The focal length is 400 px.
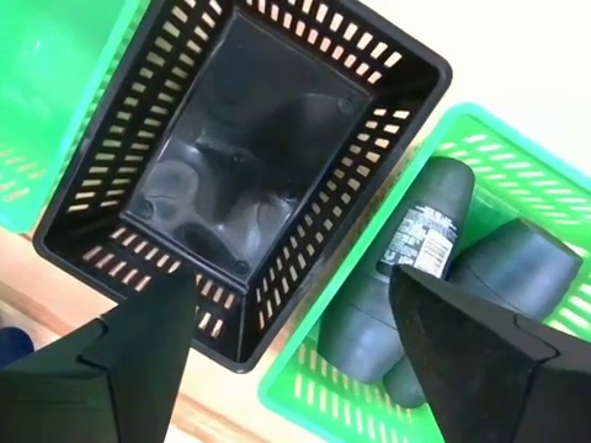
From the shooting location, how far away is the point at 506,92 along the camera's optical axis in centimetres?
20.8

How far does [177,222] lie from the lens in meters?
0.217

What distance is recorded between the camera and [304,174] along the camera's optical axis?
0.697ft

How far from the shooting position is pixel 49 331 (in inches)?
9.14

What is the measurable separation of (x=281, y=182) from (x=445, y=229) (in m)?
0.083

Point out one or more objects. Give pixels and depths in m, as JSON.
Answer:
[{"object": "empty black basket", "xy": [240, 172], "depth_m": 0.212}, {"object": "green basket", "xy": [477, 185], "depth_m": 0.213}]

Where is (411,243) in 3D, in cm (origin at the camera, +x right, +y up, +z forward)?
(5.3, -1.0, 18.8)

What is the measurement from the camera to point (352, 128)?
20.7 cm

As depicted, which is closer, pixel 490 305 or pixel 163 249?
pixel 490 305

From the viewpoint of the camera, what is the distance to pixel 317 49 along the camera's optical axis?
7.65 inches

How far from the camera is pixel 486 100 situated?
20.9 cm

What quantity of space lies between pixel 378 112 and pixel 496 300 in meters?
0.101

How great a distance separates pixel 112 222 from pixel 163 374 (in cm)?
14.8

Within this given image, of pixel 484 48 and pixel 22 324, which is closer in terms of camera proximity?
pixel 484 48

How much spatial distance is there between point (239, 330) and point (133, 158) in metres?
0.100

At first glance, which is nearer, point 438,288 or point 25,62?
point 438,288

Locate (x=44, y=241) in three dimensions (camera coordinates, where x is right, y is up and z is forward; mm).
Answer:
(-108, -9, 164)

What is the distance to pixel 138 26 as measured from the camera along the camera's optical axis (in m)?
0.148
